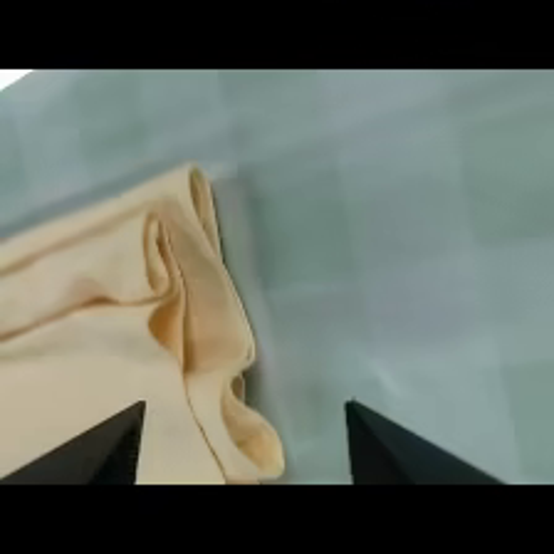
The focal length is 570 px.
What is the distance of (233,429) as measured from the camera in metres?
0.24

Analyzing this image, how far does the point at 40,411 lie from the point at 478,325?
0.737 ft

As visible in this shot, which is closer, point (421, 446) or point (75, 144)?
point (421, 446)

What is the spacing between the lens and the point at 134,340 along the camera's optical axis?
10.23 inches

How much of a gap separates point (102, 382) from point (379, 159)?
0.17 meters

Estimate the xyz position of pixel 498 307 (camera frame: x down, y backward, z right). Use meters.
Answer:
(0.000, -0.178, 0.081)

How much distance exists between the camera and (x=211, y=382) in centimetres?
24.2

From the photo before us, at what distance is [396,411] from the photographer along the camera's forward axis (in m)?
0.20

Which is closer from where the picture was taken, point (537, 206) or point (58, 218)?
point (537, 206)

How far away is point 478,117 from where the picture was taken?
0.18 meters

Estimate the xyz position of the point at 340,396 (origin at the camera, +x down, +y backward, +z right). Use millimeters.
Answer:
(33, -212, 37)

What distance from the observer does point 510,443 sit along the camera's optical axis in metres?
0.18

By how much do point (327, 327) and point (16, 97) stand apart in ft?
0.66

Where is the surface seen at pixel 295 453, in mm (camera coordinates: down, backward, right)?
(57, -225, 22)

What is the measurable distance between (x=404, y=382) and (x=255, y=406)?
0.07 metres

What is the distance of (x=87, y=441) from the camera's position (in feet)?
0.51

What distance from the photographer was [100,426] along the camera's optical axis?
0.17 m

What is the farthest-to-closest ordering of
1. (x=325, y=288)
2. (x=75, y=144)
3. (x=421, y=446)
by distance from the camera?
(x=75, y=144) > (x=325, y=288) > (x=421, y=446)

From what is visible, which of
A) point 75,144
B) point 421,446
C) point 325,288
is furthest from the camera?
point 75,144

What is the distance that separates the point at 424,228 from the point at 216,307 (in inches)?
3.58

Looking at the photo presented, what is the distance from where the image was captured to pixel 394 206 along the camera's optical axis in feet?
0.64

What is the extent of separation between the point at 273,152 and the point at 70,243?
0.372 ft

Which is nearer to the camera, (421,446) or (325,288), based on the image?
(421,446)
